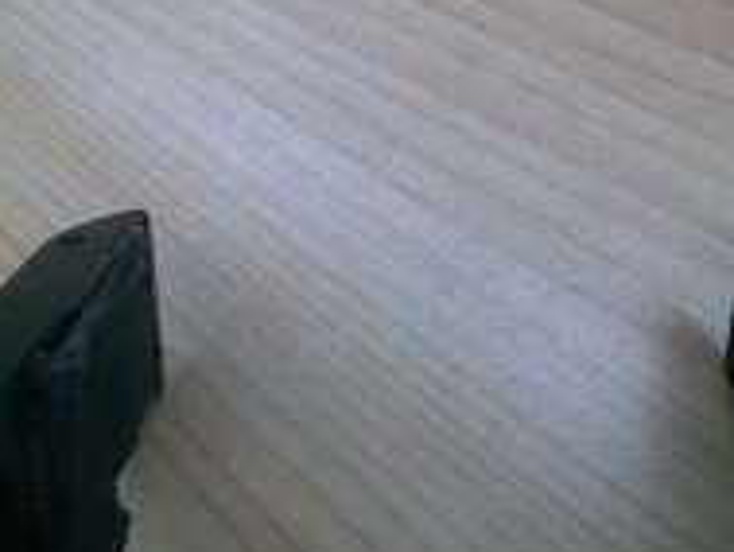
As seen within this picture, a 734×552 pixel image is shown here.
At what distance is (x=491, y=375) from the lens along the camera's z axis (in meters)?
0.11

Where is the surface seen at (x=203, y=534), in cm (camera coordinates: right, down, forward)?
(-1.8, 2.9, 9.8)

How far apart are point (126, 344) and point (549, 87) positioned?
0.07m

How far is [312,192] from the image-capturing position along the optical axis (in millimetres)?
117

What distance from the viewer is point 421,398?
10.5 centimetres

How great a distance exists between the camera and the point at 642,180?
4.61 inches

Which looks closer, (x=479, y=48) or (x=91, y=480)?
(x=91, y=480)

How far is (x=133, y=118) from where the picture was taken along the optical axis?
0.12 m

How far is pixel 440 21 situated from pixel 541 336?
53 millimetres

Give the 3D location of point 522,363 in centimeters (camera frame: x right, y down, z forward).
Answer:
(1.9, 1.1, 10.6)

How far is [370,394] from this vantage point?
10.5 centimetres

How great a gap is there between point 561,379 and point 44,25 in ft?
0.31

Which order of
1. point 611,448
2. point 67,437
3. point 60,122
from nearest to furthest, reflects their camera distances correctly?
point 67,437 < point 611,448 < point 60,122

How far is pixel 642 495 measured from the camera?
100mm

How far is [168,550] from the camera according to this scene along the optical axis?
0.321 feet

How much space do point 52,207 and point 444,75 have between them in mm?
60

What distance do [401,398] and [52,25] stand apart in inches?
3.18

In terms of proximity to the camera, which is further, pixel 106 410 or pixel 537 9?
pixel 537 9

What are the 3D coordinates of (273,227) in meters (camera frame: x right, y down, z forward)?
(-0.013, -0.007, 0.115)

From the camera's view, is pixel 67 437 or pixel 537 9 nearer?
pixel 67 437

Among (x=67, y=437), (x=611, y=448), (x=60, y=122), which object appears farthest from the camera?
(x=60, y=122)

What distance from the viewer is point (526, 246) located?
0.11 meters

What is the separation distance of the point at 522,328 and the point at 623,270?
1.6 cm
